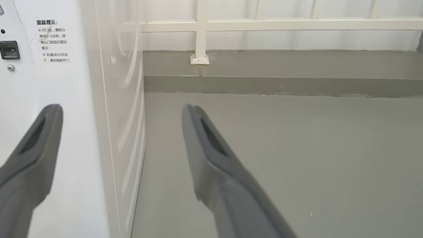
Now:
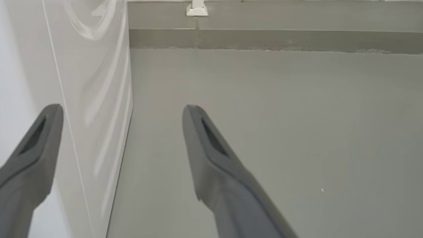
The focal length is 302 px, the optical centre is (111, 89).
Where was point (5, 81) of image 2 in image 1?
[81, 116]
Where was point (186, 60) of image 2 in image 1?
[192, 103]
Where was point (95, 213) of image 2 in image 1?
[122, 225]
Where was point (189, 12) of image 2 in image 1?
[192, 60]
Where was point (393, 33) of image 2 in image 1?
[374, 80]
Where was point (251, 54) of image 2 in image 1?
[249, 98]
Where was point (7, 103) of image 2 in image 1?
[79, 130]
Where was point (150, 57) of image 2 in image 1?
[160, 100]
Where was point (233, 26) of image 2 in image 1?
[232, 73]
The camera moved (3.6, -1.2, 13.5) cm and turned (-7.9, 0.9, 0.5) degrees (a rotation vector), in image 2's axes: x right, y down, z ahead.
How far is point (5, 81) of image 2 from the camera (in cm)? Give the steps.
In image 1: (81, 116)
Lens distortion: small
Without the rotation = (81, 116) rotated by (7.9, -0.9, -0.5) degrees = (76, 75)
Disparity in x = 76 - 5 = 71 px
Pixels from centre = 76 - 111 = -35 px
Depth = (focal length * move right - pixels from centre * move ahead) / disparity = (302 * 3.6 - (-35) * 13.5) / 71 = (1087.2 - (-472.5)) / 71 = 1559.7 / 71 = 22.0 cm
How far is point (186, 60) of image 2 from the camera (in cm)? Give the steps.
In image 1: (192, 103)
Lens distortion: small
Without the rotation = (192, 103) rotated by (7.9, -0.9, -0.5) degrees = (187, 61)
Disparity in x = 187 - 186 = 1 px, too small to triangulate
Depth ~ 101.6 cm
